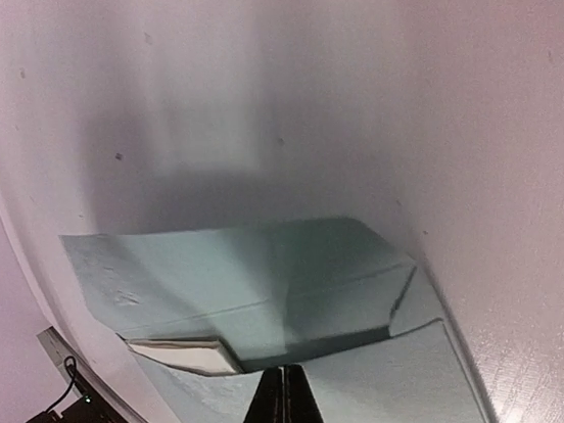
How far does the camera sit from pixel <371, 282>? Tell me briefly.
It's about 7.6 cm away.
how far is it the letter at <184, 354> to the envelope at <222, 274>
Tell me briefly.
approx 6.1 cm
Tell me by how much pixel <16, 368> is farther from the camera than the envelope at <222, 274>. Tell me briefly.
Estimated 36.7 cm.
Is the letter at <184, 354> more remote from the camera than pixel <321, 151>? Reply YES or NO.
YES.
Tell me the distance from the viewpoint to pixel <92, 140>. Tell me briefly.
The camera is 12.8 cm from pixel <92, 140>.
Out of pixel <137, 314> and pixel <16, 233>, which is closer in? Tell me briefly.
Pixel <137, 314> is closer to the camera.
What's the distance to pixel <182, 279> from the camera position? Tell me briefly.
12.5 cm from the camera.
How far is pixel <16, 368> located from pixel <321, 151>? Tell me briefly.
Around 70.8 cm, point to point.
